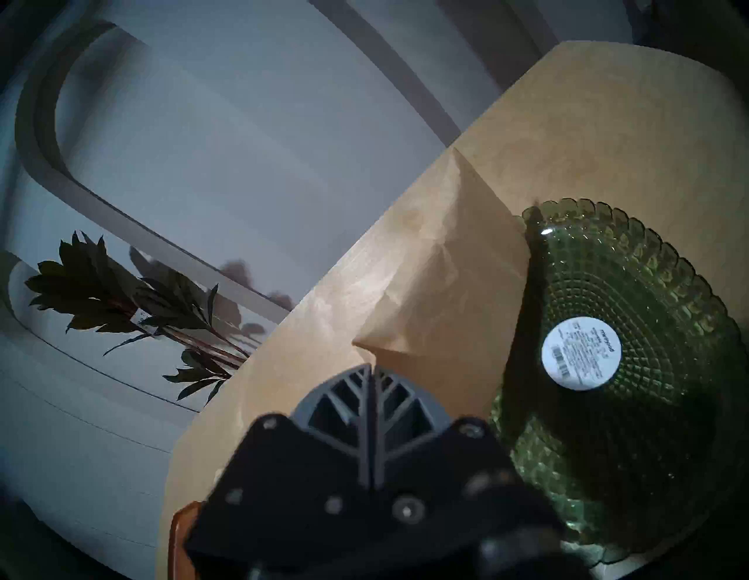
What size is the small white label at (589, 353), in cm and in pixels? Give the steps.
Physical size ≈ 4.5 cm
Edges: (541, 353), (621, 353)
Apparent size = 621 - 541 = 80 px
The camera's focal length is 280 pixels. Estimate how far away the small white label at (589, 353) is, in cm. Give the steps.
Depth = focal length × physical size / apparent size = 280 × 4.5 / 80 = 15.8 cm
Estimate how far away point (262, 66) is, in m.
0.962
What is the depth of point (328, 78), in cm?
103.9
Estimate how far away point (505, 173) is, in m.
0.277
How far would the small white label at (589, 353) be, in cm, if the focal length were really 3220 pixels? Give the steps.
Depth = focal length × physical size / apparent size = 3220 × 4.5 / 80 = 181.1 cm
